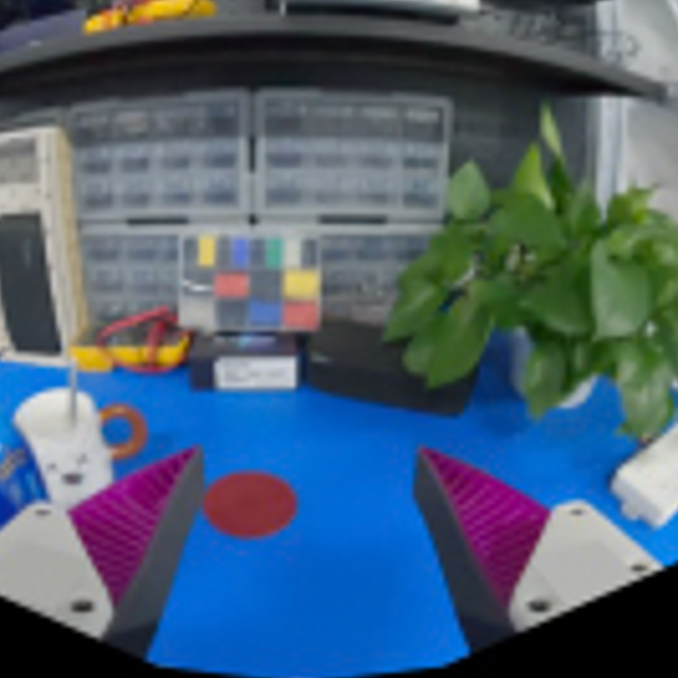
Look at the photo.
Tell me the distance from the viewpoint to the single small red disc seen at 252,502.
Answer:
401mm
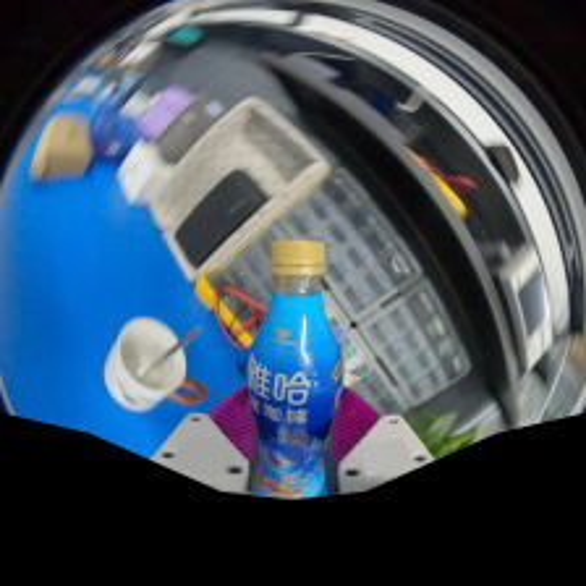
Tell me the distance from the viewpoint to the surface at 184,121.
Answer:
401mm
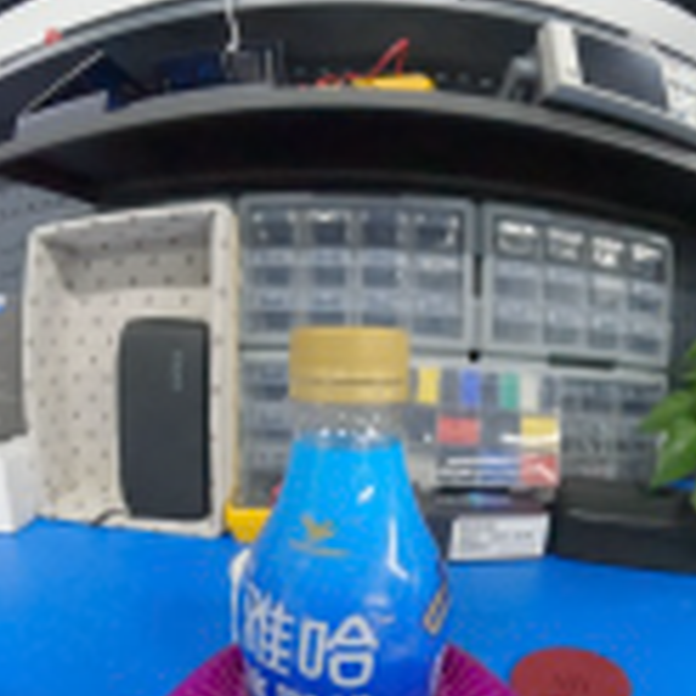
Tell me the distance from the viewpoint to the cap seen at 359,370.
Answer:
110mm
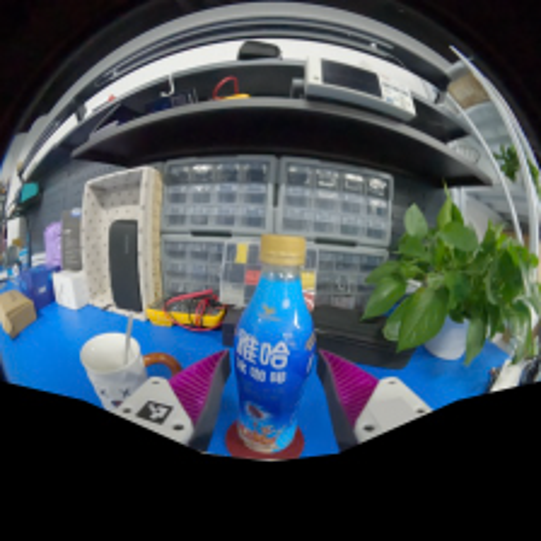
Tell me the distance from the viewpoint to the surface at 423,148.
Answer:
299mm
